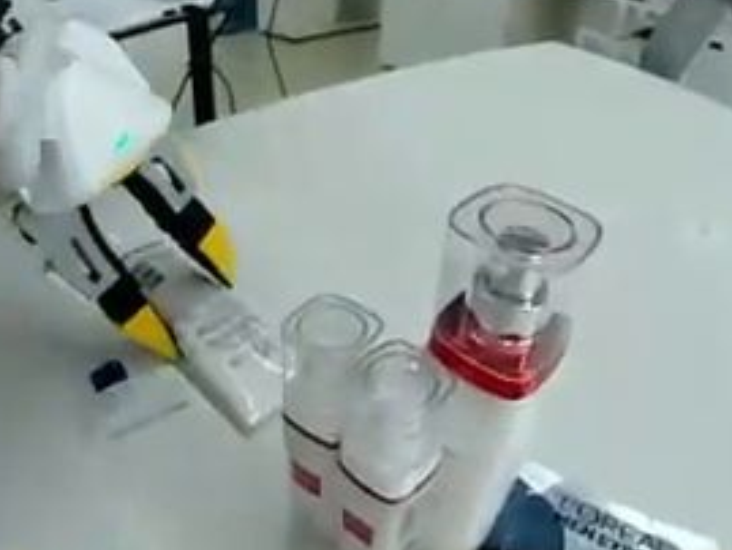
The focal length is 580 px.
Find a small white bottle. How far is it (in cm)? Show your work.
Position in the image: (387, 456)
Opposite edges: (338, 450), (433, 474)
Size in pixels = √((433 − 338)² + (474 − 450)²) = 98 px
Real size ≈ 3.2 cm
Distance = focal length × real size / size in pixels = 580 × 3.2 / 98 = 18.9 cm
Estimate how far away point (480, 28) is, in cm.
237.1
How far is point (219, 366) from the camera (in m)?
0.31
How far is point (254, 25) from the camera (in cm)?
346.7
